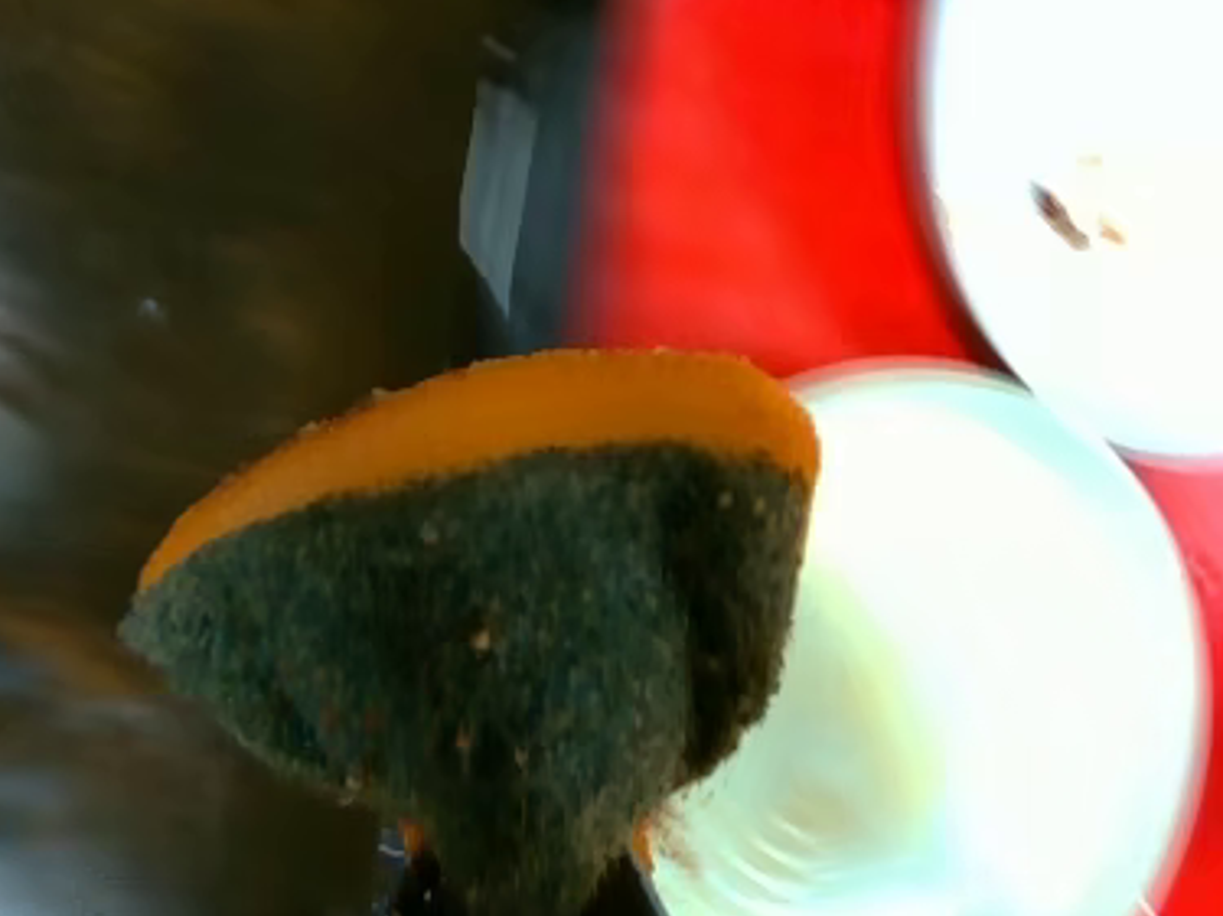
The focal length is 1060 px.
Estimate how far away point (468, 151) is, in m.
0.21
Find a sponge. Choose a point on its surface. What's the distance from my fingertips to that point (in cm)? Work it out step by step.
Where the fingertips would meet: pixel (525, 875), depth ≈ 9.5 cm
Sponge: pixel (458, 607), depth ≈ 7.7 cm
Forward = object depth - fingertip depth = 7.7 - 9.5 = -1.8 cm
Right of the fingertips ≈ -0.5 cm
Down from the fingertips ≈ -2.6 cm
Distance = √(forward² + right² + down²) = √((-1.8)² + (-0.5)² + (-2.6)²) = 3.2 cm
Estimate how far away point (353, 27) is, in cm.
20.1
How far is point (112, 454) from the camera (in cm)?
20.0
